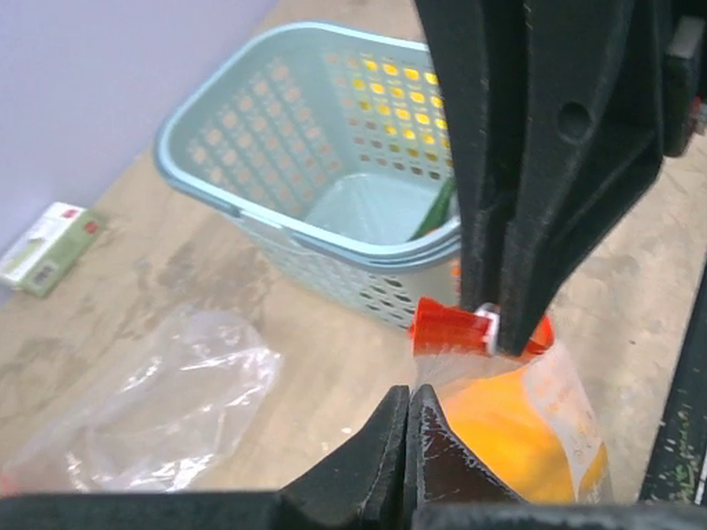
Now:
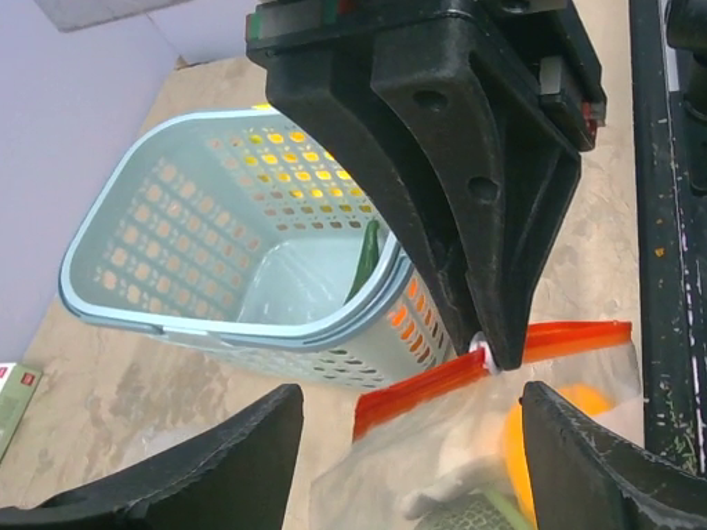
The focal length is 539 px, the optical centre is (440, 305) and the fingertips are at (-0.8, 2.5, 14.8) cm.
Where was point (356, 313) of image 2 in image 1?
[422, 252]
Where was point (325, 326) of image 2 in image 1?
[390, 252]
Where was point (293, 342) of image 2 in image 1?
[358, 258]
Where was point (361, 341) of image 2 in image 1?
[418, 279]
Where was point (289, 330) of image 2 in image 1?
[357, 246]
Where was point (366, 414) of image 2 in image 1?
[425, 325]
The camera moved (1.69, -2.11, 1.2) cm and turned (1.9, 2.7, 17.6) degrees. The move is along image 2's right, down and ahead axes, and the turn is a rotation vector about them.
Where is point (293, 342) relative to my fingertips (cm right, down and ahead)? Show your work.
In image 1: (358, 258)
Lens distortion: small
Corrected for the turn = (358, 258) rotated by (-1.9, -2.7, -17.6) degrees = (325, 306)
Disparity in y = 306 - 342 = -36 px
Pixels from centre = 306 - 305 = 1 px
Depth = (focal length · move down - pixels from centre · move ahead) / disparity = (539 · (-2.11) - 1 · 1.2) / (-36) = (-1137.29 - 1.2) / (-36) = -1138.49 / (-36) = 31.6 cm
Right of the camera = (x - centre x) · depth / focal length = (293 - 440) · 31.6 / 539 = -8.6 cm
Down from the camera = (y - centre y) · depth / focal length = (342 - 305) · 31.6 / 539 = 2.2 cm
From the fingertips = (right, down, depth) - fingertips = (-8.6, 2.2, 31.6) - (-0.8, 2.5, 14.8) = (-7.8, -0.3, 16.8) cm
Is that point where the fingertips would close? no
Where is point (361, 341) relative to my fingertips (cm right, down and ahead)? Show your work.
In image 1: (418, 279)
Lens distortion: small
Corrected for the turn = (418, 279) rotated by (-1.9, -2.7, -17.6) degrees = (389, 308)
Disparity in y = 308 - 341 = -33 px
Pixels from centre = 308 - 305 = 3 px
Depth = (focal length · move down - pixels from centre · move ahead) / disparity = (539 · (-2.11) - 3 · 1.2) / (-33) = (-1137.29 - 3.6) / (-33) = -1140.89 / (-33) = 34.6 cm
Right of the camera = (x - centre x) · depth / focal length = (361 - 440) · 34.6 / 539 = -5.1 cm
Down from the camera = (y - centre y) · depth / focal length = (341 - 305) · 34.6 / 539 = 2.3 cm
From the fingertips = (right, down, depth) - fingertips = (-5.1, 2.3, 34.6) - (-0.8, 2.5, 14.8) = (-4.3, -0.2, 19.8) cm
Is that point where the fingertips would close? no
